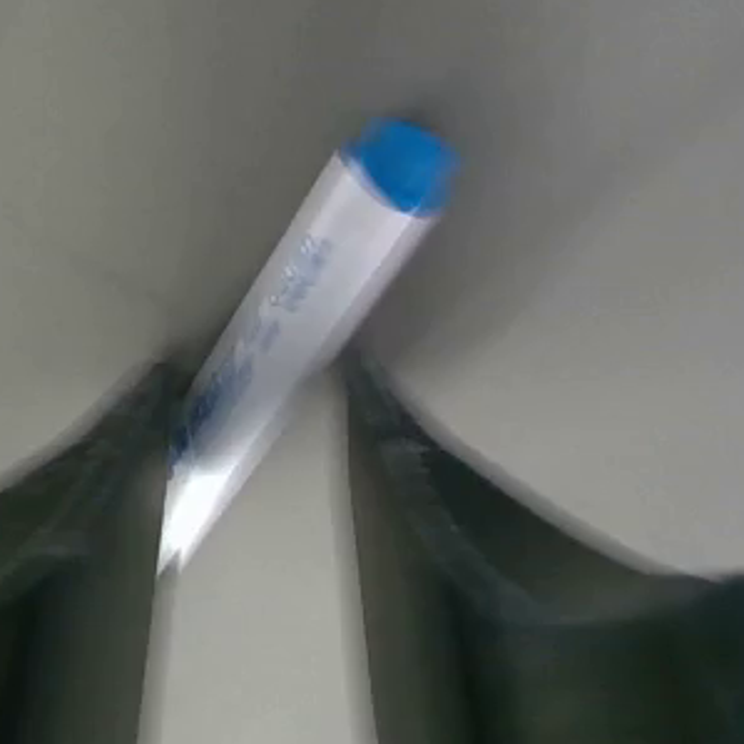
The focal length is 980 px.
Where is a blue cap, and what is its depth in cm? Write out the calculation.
Location: (406, 160)
Edge pixels: (370, 125), (445, 200)
Size in pixels = sqrt((445 - 370)^2 + (200 - 125)^2) = 106 px
Real size ≈ 1.4 cm
Distance = focal length * real size / size in pixels = 980 * 1.4 / 106 = 12.9 cm
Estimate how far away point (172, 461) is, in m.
0.151
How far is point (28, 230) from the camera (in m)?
0.135
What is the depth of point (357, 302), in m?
0.132
